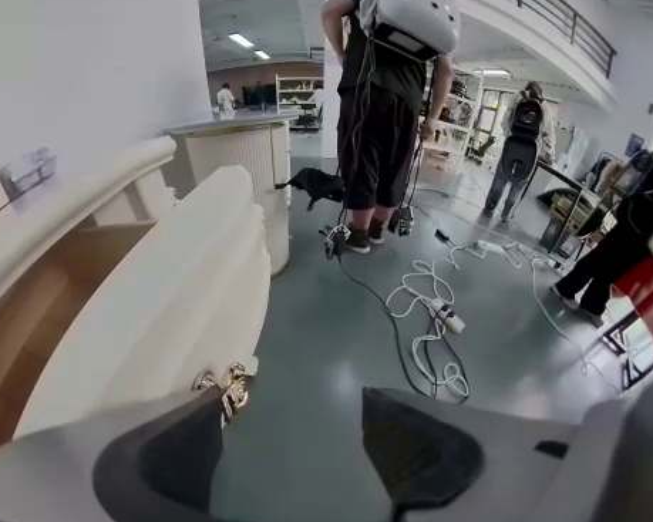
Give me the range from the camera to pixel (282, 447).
0.511 metres.

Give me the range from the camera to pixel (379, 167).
1.059 metres.

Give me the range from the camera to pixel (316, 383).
0.704 metres.

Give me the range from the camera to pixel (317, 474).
0.460 metres.

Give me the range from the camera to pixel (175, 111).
0.798 metres.

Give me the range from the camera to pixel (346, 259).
1.321 metres.

